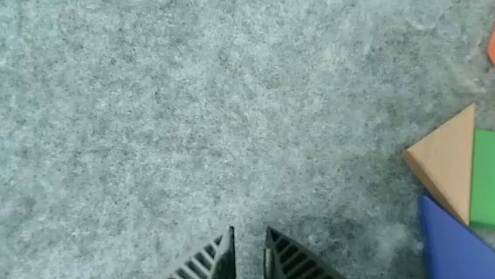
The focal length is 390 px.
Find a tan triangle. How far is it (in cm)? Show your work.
Position in the image: (439, 158)
Edges: (405, 161), (470, 164)
Size in pixels = √((470 − 405)² + (164 − 161)²) = 65 px
Physical size ≈ 2.3 cm
Distance = focal length × physical size ÷ size in pixels = 390 × 2.3 ÷ 65 = 13.8 cm
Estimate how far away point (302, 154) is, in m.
0.16
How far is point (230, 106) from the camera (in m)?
0.16
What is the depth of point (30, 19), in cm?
17.3
